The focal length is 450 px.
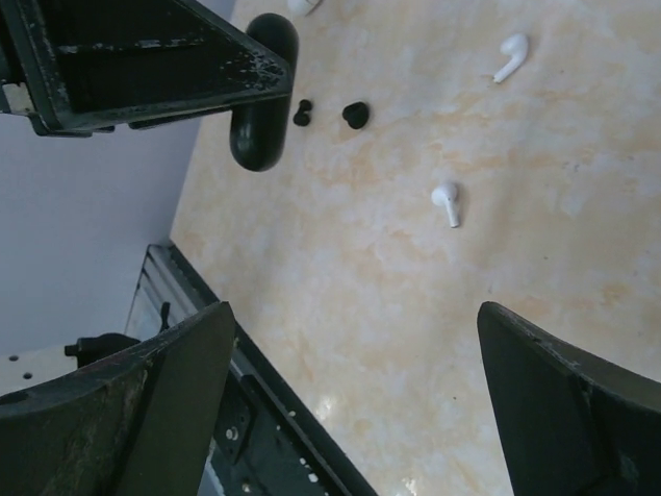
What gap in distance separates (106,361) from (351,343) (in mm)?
288

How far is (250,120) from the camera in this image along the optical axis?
193 millimetres

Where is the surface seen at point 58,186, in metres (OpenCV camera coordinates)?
(-0.378, -0.087, 0.660)

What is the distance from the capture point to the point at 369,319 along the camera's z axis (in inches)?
14.19

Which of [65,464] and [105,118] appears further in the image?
[105,118]

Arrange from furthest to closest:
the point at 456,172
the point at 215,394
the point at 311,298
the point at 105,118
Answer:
the point at 311,298 > the point at 456,172 > the point at 105,118 > the point at 215,394

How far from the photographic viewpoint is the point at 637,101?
0.738ft

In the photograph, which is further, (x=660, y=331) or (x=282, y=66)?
(x=660, y=331)

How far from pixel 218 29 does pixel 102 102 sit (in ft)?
0.17

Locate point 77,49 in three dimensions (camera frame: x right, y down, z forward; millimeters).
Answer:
(-86, -68, 161)

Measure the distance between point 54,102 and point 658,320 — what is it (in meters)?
0.27

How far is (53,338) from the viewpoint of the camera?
742 mm

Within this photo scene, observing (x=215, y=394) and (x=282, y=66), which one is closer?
(x=215, y=394)

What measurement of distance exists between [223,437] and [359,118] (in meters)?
0.36

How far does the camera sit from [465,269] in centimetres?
29.5

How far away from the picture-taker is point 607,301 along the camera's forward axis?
0.23 meters

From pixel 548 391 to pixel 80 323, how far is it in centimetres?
80.7

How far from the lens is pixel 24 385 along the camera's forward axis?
1.303ft

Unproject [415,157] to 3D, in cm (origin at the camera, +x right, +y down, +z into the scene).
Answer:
(6.6, -6.9, 34.1)

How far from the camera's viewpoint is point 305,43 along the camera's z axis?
0.48 metres

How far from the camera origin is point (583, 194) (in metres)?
0.24

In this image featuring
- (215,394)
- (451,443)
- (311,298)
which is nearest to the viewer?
(215,394)

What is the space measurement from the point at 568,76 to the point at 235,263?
1.298 ft
